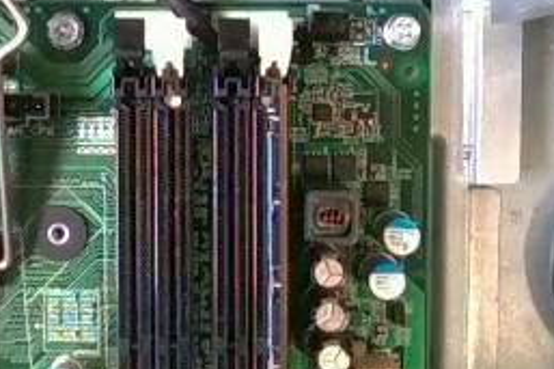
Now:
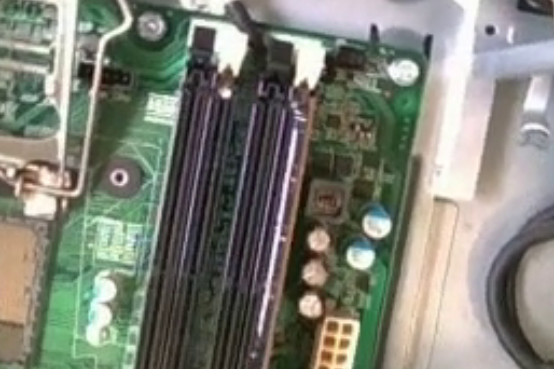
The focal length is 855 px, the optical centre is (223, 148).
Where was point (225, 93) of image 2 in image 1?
[173, 102]
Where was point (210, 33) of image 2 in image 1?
[136, 26]
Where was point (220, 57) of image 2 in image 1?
[155, 54]
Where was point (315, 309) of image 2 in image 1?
[341, 362]
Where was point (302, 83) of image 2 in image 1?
[270, 70]
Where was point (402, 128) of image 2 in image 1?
[411, 105]
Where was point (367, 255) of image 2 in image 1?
[396, 279]
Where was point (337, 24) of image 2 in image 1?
out of view
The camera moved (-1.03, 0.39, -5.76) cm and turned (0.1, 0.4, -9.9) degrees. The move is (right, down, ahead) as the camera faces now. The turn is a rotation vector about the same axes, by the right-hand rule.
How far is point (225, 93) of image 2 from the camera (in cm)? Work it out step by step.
In image 1: (173, 102)
Lens distortion: small
Without the rotation = (173, 102) rotated by (-0.1, -0.4, 9.9) degrees = (176, 95)
Shift in x = 176 − 225 = -49 px
Pixels from centre = 176 − 223 = -47 px
Depth = (focal length × move right − pixels from centre × move ahead) ÷ shift = (855 × (-1.03) − (-47) × (-5.76)) ÷ (-49) = (-880.65 − 270.72) ÷ (-49) = -1151.37 ÷ (-49) = 23.5 cm
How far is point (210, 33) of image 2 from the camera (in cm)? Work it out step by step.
In image 1: (136, 26)
Lens distortion: small
Without the rotation = (136, 26) rotated by (-0.1, -0.4, 9.9) degrees = (152, 14)
Shift in x = 152 − 210 = -58 px
Pixels from centre = 152 − 223 = -71 px
Depth = (focal length × move right − pixels from centre × move ahead) ÷ shift = (855 × (-1.03) − (-71) × (-5.76)) ÷ (-58) = (-880.65 − 408.96) ÷ (-58) = -1289.61 ÷ (-58) = 22.2 cm
